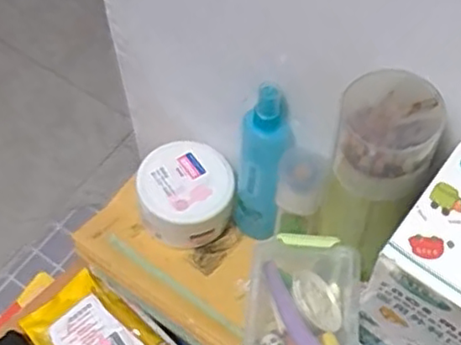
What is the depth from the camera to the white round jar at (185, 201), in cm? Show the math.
Opposite edges: (185, 141), (185, 248)
Physical size across the line of sight ≈ 10.6 cm
Size in pixels = 248 - 141 = 107 px
Focal length ≈ 660 px
Depth = focal length × physical size / size in pixels = 660 × 10.6 / 107 = 65.4 cm
